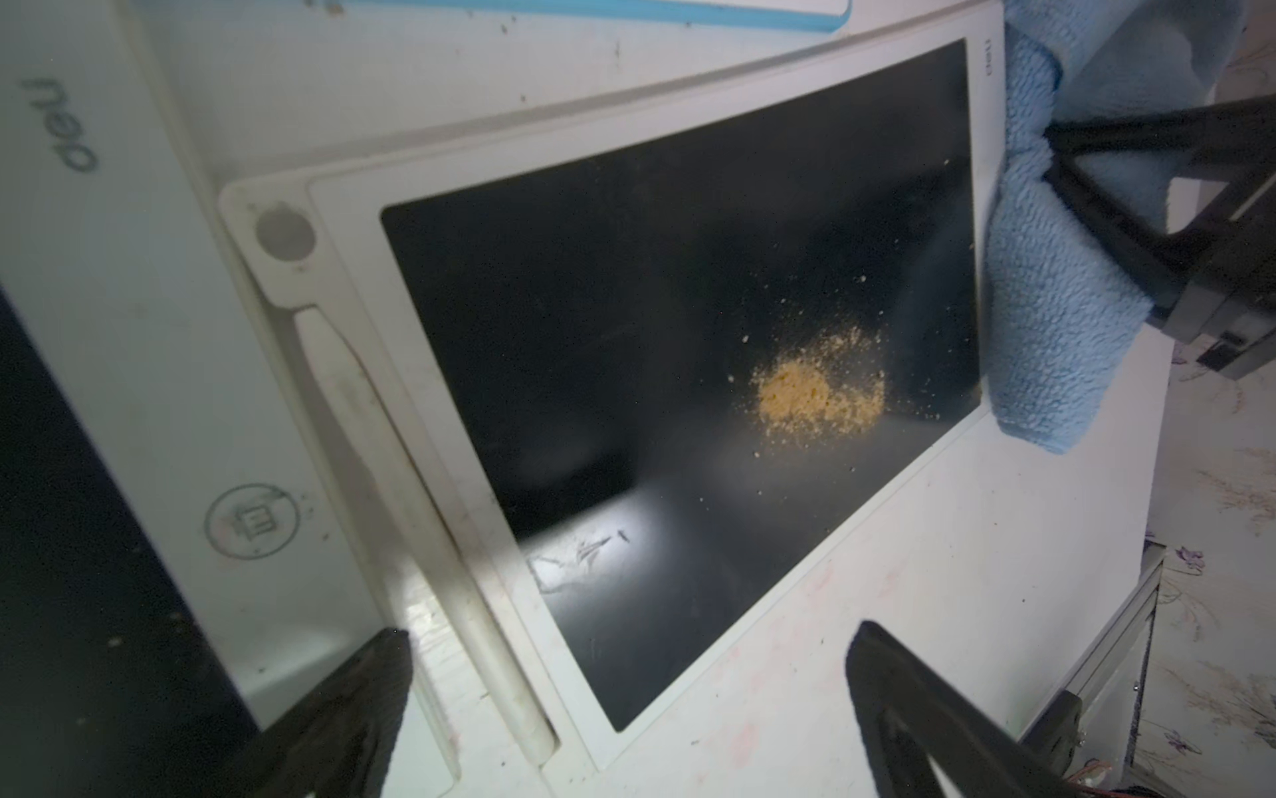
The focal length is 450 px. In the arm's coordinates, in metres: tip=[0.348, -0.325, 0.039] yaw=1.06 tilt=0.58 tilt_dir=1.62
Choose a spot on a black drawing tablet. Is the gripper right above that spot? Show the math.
Black drawing tablet: pixel (656, 310)
Where the gripper would land: (578, 575)
Error right in the picture ~ 0.024 m
Error up in the picture ~ 0.066 m
Picture right, in the arm's axes = (cos(yaw), sin(yaw)) = (cos(1.06), sin(1.06)) = (0.489, 0.872)
Picture up, in the arm's axes = (-sin(yaw), cos(yaw)) = (-0.872, 0.489)
Move = error right * picture right + error up * picture up = 0.024 * (0.489, 0.872) + 0.066 * (-0.872, 0.489) = (-0.046, 0.053) m
Target = tip + move = (0.348, -0.325) + (-0.046, 0.053) = (0.302, -0.272) m
Length of the move = sqrt((-0.046)**2 + 0.053**2) = 0.070 m
Lined up (within 0.02 m)? 0.070 >= 0.02, so no
